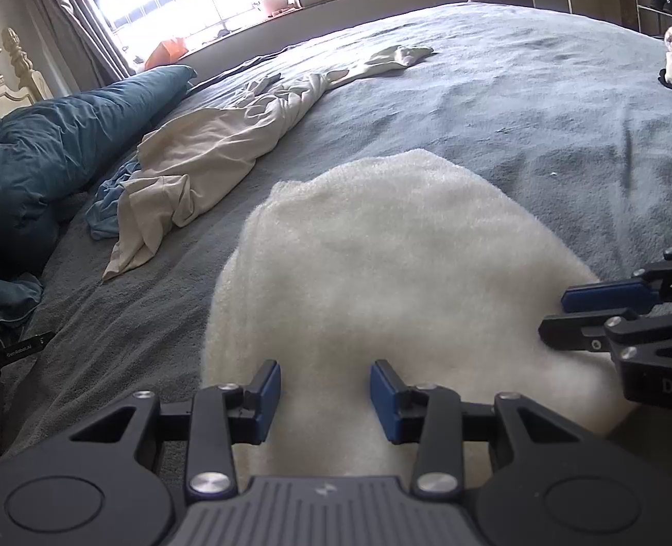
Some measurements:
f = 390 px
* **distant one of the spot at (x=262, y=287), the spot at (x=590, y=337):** The spot at (x=262, y=287).
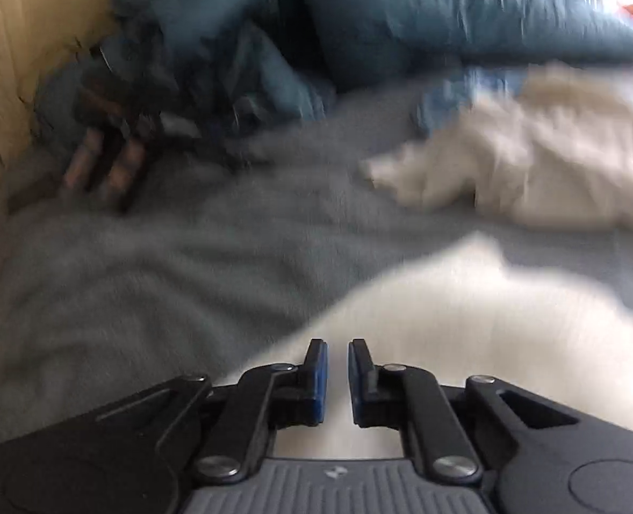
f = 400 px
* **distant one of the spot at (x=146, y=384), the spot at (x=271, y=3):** The spot at (x=271, y=3).
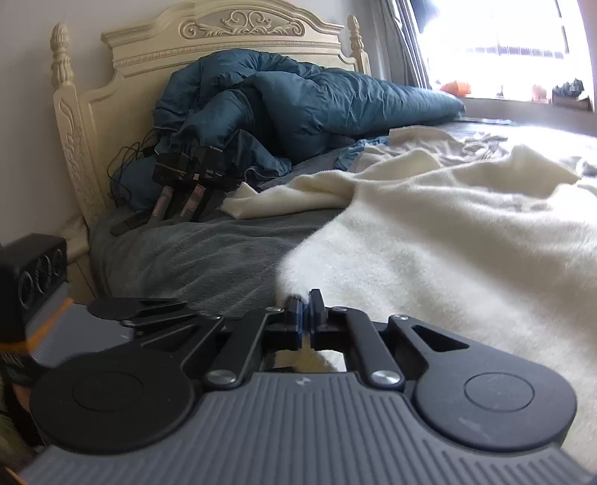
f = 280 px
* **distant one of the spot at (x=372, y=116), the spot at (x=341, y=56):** The spot at (x=341, y=56).
